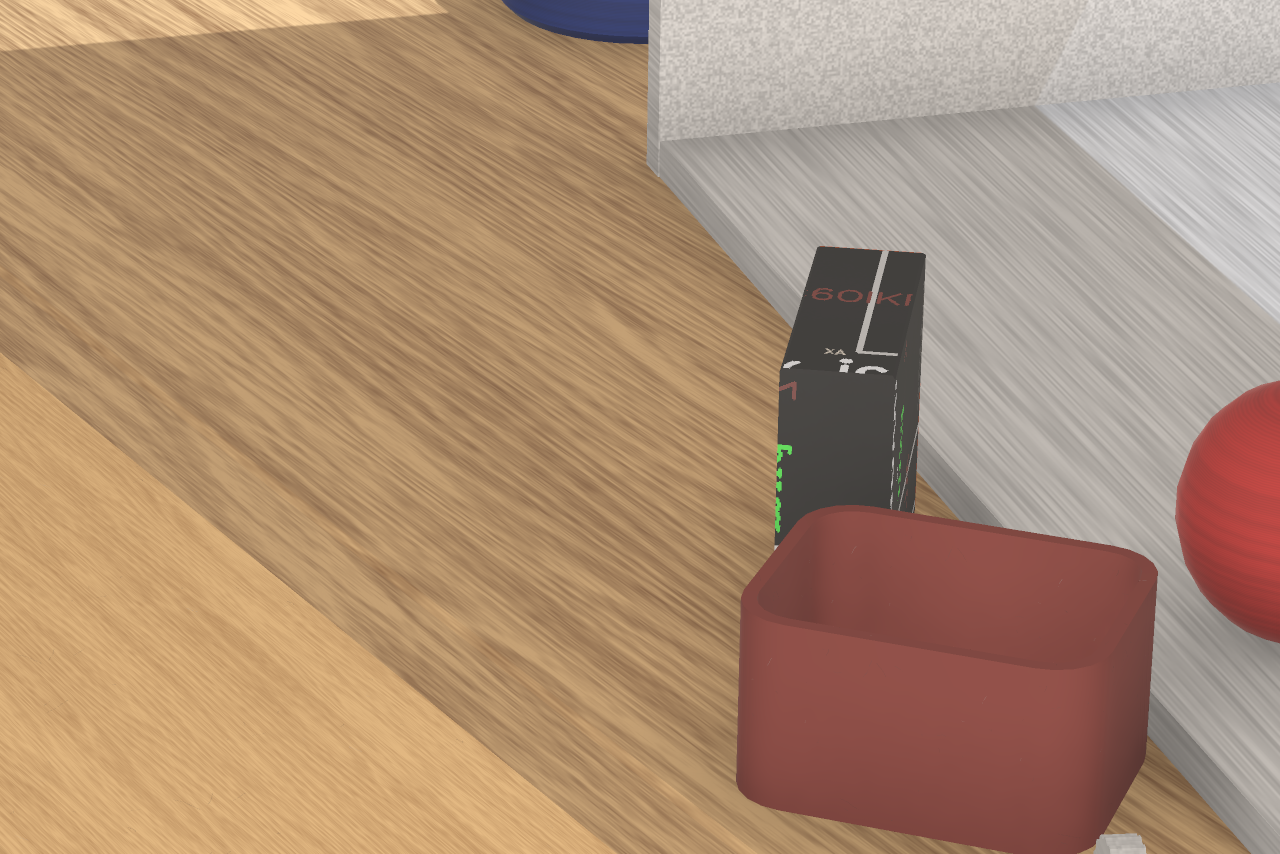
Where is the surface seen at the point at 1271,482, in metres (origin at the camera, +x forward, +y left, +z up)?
(1.128, -0.153, -0.013)

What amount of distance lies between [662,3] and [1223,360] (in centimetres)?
24.1

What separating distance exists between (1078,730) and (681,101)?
17.83 inches

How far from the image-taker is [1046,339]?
134.2 cm

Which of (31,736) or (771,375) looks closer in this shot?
(771,375)

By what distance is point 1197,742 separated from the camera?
43.90 inches

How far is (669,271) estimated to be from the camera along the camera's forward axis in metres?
1.418

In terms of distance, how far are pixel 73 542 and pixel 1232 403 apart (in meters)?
2.353

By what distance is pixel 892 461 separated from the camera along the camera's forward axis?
3.819 feet

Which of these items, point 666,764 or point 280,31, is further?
point 280,31

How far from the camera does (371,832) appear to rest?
9.975 feet

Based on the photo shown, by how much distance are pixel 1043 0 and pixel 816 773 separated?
47.4 centimetres

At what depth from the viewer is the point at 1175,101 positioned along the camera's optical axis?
60.17 inches

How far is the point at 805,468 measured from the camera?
1.167 metres

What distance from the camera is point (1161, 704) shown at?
1133 millimetres

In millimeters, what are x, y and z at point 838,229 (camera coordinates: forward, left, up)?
(1419, -61, 60)
